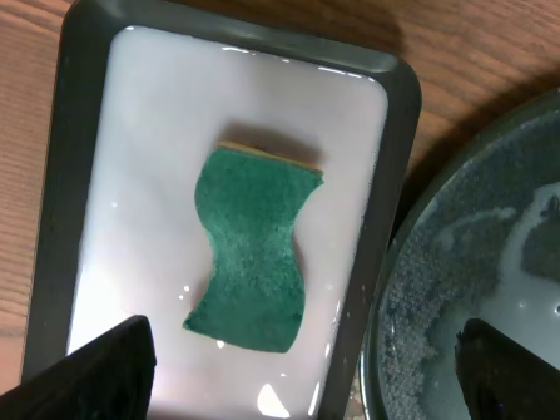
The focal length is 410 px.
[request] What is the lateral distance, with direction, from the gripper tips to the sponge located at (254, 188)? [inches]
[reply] left: 1.1 in
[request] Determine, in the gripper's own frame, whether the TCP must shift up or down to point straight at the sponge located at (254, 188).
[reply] down
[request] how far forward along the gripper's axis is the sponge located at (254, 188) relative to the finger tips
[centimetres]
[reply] roughly 13.5 cm
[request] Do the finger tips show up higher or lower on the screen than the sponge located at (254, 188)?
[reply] lower
